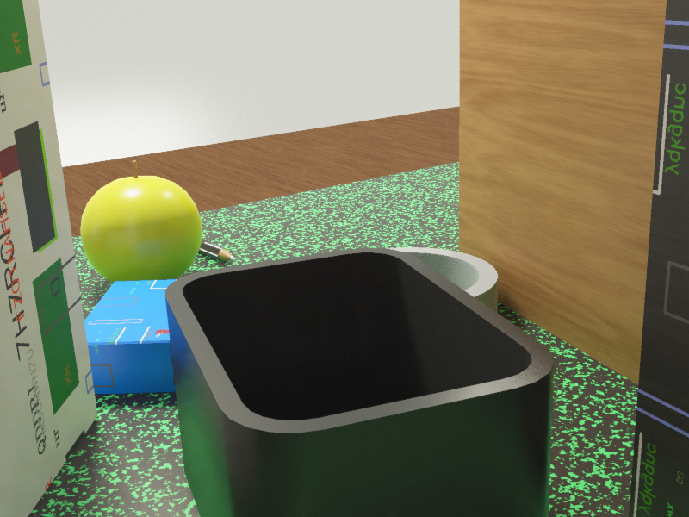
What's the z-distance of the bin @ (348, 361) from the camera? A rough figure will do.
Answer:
Close to 36 centimetres.
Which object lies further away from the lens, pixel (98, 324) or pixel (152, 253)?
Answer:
Pixel (152, 253), it's more distant.
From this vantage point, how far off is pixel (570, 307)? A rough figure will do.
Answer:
Estimated at 43 centimetres.
